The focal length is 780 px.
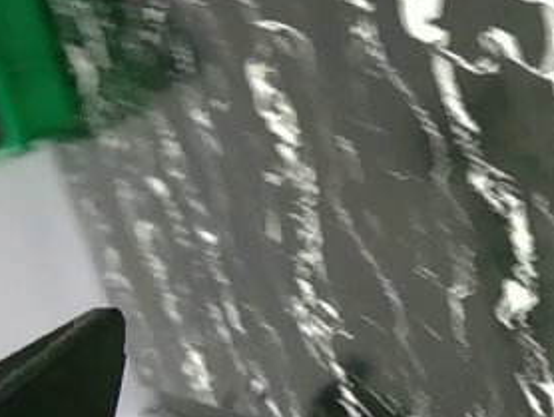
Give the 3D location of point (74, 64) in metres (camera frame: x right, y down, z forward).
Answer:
(-0.166, -0.118, 0.665)

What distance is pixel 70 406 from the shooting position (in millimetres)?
125

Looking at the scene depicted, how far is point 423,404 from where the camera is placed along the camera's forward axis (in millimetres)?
335

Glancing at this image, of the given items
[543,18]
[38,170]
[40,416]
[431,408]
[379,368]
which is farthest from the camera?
[38,170]

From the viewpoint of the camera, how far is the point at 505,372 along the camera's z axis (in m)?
0.28

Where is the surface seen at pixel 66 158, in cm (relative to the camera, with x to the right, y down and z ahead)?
(-21.1, -5.0, 81.5)

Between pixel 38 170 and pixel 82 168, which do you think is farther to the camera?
pixel 38 170

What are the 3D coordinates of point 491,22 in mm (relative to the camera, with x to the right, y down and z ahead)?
(64, -55, 228)

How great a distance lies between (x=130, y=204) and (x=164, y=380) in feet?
0.63

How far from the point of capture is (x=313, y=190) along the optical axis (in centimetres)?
36.2

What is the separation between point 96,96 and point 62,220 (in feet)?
1.03

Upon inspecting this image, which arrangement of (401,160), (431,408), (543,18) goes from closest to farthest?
(543,18) → (401,160) → (431,408)

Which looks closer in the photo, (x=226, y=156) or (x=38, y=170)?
(x=226, y=156)

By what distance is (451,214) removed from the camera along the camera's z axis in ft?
0.90

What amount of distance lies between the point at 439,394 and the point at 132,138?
1.130 ft

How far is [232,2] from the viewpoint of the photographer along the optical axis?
0.37m

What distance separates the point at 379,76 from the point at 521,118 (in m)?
0.07

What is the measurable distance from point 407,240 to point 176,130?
0.23 m

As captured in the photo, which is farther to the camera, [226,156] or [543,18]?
[226,156]

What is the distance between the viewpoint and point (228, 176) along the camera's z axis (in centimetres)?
44.9

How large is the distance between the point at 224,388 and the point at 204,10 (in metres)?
0.30

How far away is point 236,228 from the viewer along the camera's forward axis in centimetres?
46.2

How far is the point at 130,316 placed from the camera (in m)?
0.79
